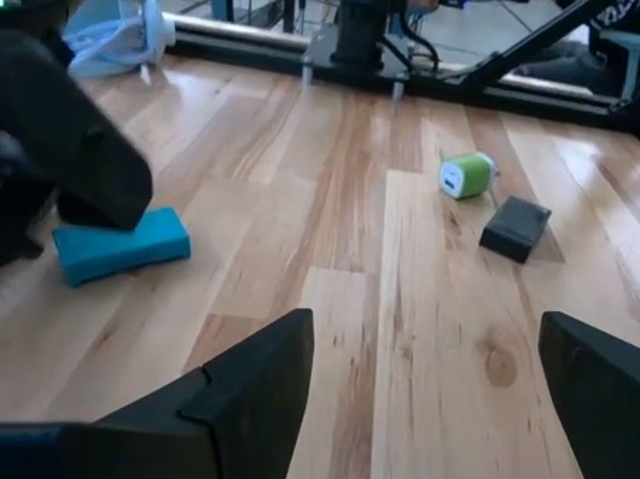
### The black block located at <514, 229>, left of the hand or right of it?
Right.

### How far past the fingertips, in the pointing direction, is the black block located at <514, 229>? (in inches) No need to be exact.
Roughly 9 in.

